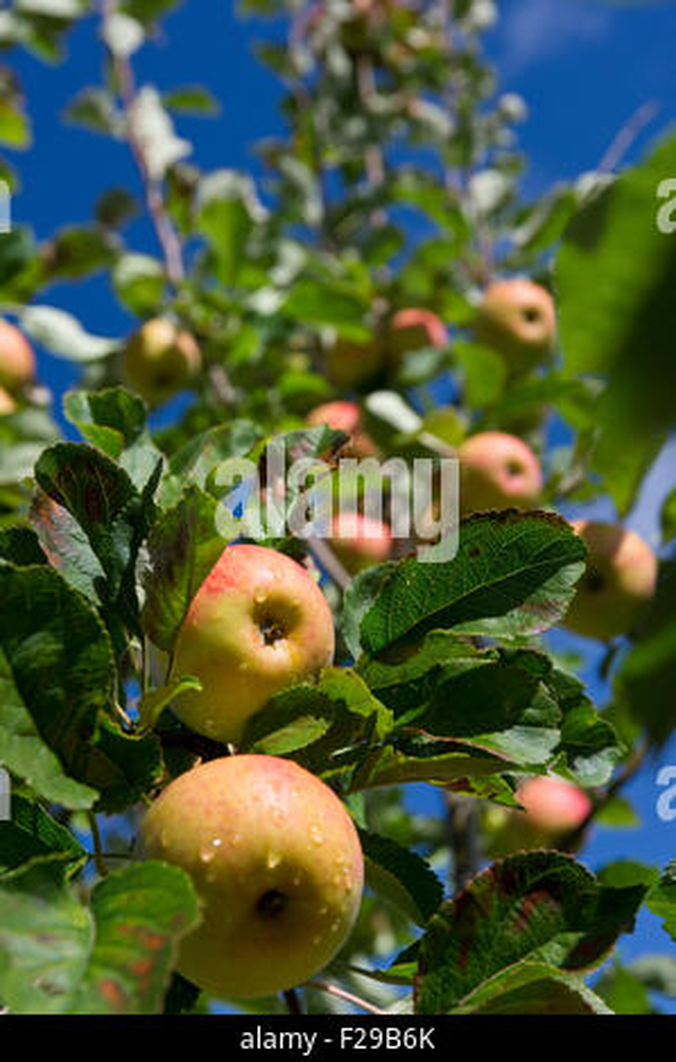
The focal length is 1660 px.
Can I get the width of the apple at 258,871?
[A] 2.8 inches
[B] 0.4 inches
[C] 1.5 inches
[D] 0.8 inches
A

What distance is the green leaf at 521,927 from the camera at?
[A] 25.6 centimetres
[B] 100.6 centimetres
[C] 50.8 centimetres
C

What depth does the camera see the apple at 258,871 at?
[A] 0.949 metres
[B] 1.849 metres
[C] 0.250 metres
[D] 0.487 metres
D

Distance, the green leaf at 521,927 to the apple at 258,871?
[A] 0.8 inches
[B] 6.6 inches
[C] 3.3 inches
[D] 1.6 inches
C

